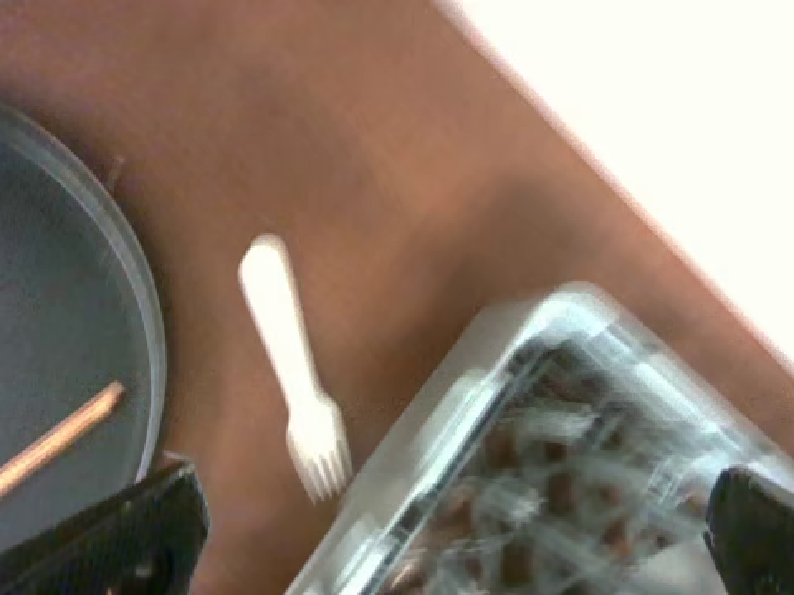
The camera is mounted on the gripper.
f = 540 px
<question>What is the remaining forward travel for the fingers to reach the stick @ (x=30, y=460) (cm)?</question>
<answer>15.9cm</answer>
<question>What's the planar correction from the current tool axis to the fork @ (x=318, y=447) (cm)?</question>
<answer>9.1cm left; 16.0cm down</answer>
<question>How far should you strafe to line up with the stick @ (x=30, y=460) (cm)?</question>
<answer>24.0cm left</answer>
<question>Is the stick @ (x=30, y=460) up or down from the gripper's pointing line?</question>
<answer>down</answer>
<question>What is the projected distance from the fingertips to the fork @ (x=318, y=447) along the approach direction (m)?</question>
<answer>0.201m</answer>
